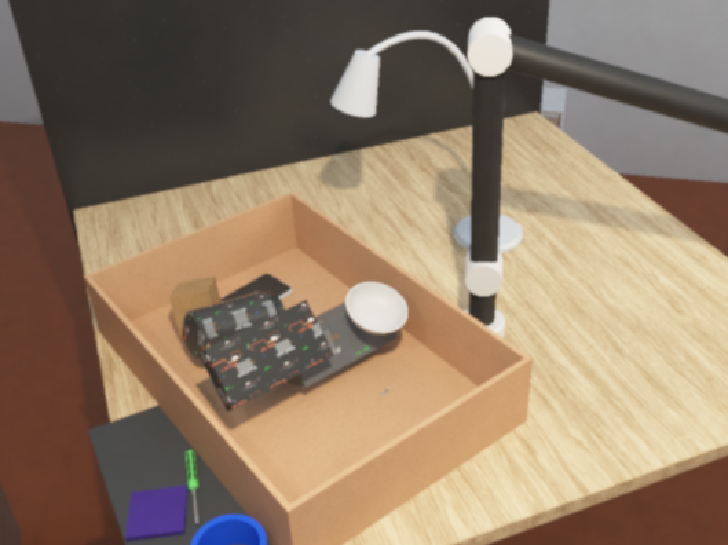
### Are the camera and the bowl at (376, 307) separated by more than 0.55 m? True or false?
true

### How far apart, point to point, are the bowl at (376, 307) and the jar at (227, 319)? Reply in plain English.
It comes to 0.23 m.

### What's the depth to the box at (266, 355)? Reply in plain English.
Its depth is about 1.18 m.

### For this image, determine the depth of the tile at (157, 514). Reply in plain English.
Estimated at 1.12 m.

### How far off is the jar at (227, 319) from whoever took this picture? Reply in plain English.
About 1.30 m from the camera.

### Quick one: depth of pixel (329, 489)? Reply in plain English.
1.00 m from the camera.

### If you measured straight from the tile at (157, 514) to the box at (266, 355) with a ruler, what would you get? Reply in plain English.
Somewhere around 0.25 m.

